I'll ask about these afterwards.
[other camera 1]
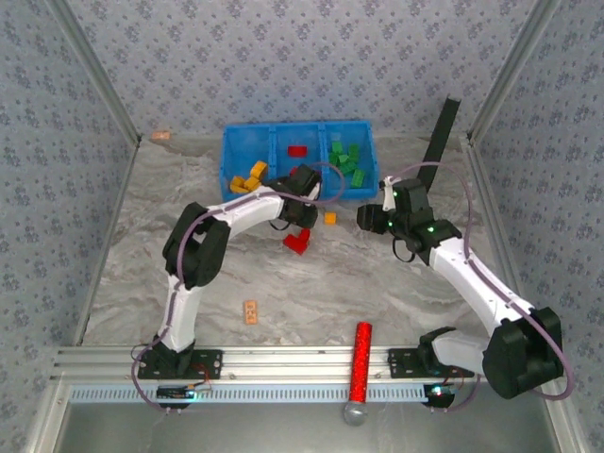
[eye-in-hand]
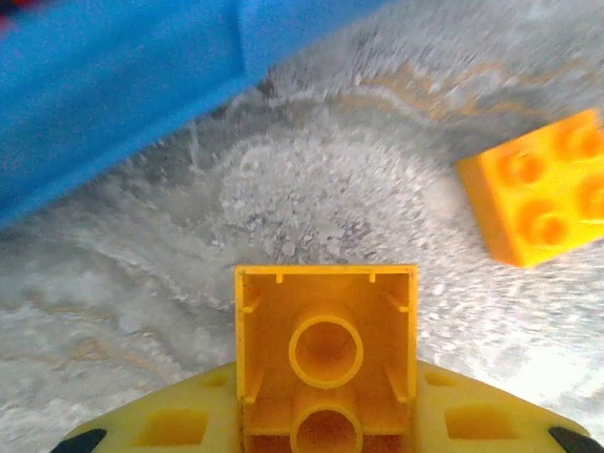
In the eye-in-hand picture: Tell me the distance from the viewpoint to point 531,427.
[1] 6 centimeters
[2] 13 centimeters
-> [1] 6 centimeters
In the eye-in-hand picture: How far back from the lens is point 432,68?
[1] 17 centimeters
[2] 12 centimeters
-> [2] 12 centimeters
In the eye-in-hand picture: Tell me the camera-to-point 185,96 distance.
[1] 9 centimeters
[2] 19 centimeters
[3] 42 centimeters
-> [1] 9 centimeters
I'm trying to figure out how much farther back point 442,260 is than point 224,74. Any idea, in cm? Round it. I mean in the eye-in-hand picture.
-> 3 centimeters
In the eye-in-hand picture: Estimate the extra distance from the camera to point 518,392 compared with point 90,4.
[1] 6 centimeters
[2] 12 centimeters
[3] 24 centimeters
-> [1] 6 centimeters
